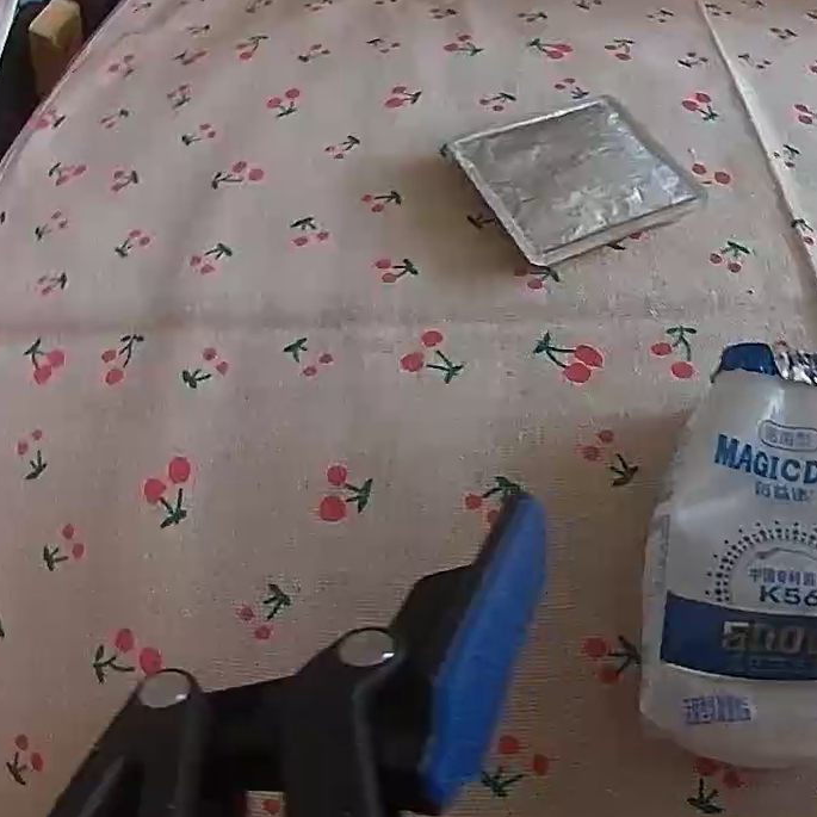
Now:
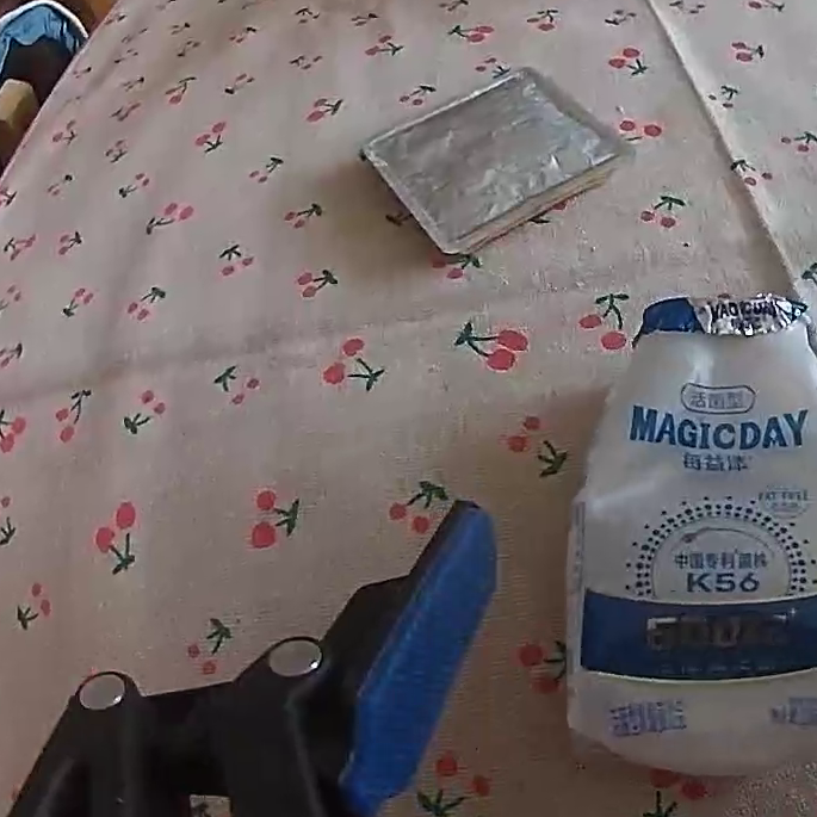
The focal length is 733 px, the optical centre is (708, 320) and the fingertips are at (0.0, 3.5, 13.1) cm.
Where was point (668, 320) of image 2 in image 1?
[748, 361]
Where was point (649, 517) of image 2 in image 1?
[728, 533]
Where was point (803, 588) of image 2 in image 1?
out of view
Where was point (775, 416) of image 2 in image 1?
out of view
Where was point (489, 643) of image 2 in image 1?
[555, 635]
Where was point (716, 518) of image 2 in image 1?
[785, 540]
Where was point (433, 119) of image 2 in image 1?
[520, 130]
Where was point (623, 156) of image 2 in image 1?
[698, 199]
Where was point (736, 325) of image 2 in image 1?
[808, 374]
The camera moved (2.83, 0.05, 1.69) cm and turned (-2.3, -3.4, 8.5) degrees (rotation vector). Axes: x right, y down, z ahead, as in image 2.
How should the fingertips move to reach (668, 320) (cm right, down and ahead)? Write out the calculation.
Same point in image 1: (748, 361)
Lens distortion: small
With the camera's turn undone = (748, 361) rotated by (2.3, 3.4, -8.5) degrees = (795, 322)
Shift in x = 795 - 668 = 127 px
Pixels from centre = 795 - 708 = 87 px
Depth = (focal length * move right - pixels from centre * move ahead) / shift = (733 * 2.83 - 87 * 1.69) / 127 = (2074.39 - 147.03) / 127 = 1927.36 / 127 = 15.2 cm
Right of the camera = (x - centre x) * depth / focal length = (668 - 708) * 15.2 / 733 = -0.8 cm
Down from the camera = (y - centre y) * depth / focal length = (320 - 320) * 15.2 / 733 = 0.0 cm
From the fingertips = (right, down, depth) - fingertips = (-0.8, 0.0, 15.2) - (0.0, 3.5, 13.1) = (-0.8, -3.5, 2.1) cm
Between the fingers? no
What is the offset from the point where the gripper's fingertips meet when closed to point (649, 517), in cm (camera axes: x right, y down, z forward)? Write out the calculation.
Same point in image 1: (728, 533)
Lens distortion: small
With the camera's turn undone = (728, 533) rotated by (2.3, 3.4, -8.5) degrees = (800, 494)
Shift in x = 800 - 649 = 151 px
Pixels from centre = 800 - 708 = 92 px
Depth = (focal length * move right - pixels from centre * move ahead) / shift = (733 * 2.83 - 92 * 1.69) / 151 = (2074.39 - 155.48) / 151 = 1918.91 / 151 = 12.7 cm
Right of the camera = (x - centre x) * depth / focal length = (649 - 708) * 12.7 / 733 = -1.0 cm
Down from the camera = (y - centre y) * depth / focal length = (517 - 320) * 12.7 / 733 = 3.4 cm
From the fingertips = (right, down, depth) - fingertips = (-1.0, 3.4, 12.7) - (0.0, 3.5, 13.1) = (-1.0, -0.1, -0.4) cm
Between the fingers? yes
